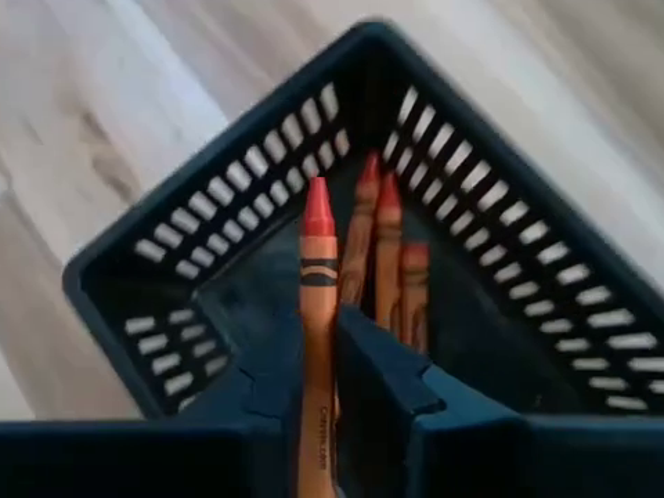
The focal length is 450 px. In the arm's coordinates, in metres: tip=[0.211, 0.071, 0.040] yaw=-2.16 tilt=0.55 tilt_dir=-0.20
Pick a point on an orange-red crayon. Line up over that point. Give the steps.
Orange-red crayon: pixel (317, 237)
Going straight down, the gripper lands at: (344, 321)
Gap right in the picture ≈ -0.001 m
Gap up in the picture ≈ 0.021 m
Picture right, in the arm's axes = (cos(yaw), sin(yaw)) = (cos(-2.16), sin(-2.16)) = (-0.556, -0.831)
Picture up, in the arm's axes = (-sin(yaw), cos(yaw)) = (0.831, -0.556)
Move = gap right * picture right + gap up * picture up = -0.001 * (-0.556, -0.831) + 0.021 * (0.831, -0.556) = (0.018, -0.011) m
Goal = tip + move = (0.211, 0.071) + (0.018, -0.011) = (0.229, 0.060) m
Distance to move = sqrt(0.018^2 + (-0.011)^2) = 0.021 m
Lined up already (within 0.02 m)? 0.021 >= 0.02, so no
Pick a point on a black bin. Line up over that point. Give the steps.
Black bin: pixel (559, 334)
Going straight down, the gripper lands at: (344, 321)
Gap right in the picture ≈ 0.067 m
Gap up in the picture ≈ -0.002 m
Picture right, in the arm's axes = (cos(yaw), sin(yaw)) = (cos(-2.16), sin(-2.16)) = (-0.556, -0.831)
Picture up, in the arm's axes = (-sin(yaw), cos(yaw)) = (0.831, -0.556)
Move = gap right * picture right + gap up * picture up = 0.067 * (-0.556, -0.831) + (-0.002) * (0.831, -0.556) = (-0.039, -0.055) m
Goal = tip + move = (0.211, 0.071) + (-0.039, -0.055) = (0.172, 0.016) m
Distance to move = sqrt((-0.039)^2 + (-0.055)^2) = 0.067 m
Lined up already (within 0.02 m)? 0.067 >= 0.02, so no
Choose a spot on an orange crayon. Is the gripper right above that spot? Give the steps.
Orange crayon: pixel (415, 251)
Going straight down, the gripper lands at: (344, 321)
Gap right in the picture ≈ 0.025 m
Gap up in the picture ≈ 0.025 m
Picture right, in the arm's axes = (cos(yaw), sin(yaw)) = (cos(-2.16), sin(-2.16)) = (-0.556, -0.831)
Picture up, in the arm's axes = (-sin(yaw), cos(yaw)) = (0.831, -0.556)
Move = gap right * picture right + gap up * picture up = 0.025 * (-0.556, -0.831) + 0.025 * (0.831, -0.556) = (0.007, -0.035) m
Goal = tip + move = (0.211, 0.071) + (0.007, -0.035) = (0.218, 0.036) m
Distance to move = sqrt(0.007^2 + (-0.035)^2) = 0.036 m
Lined up (within 0.02 m)? 0.036 >= 0.02, so no
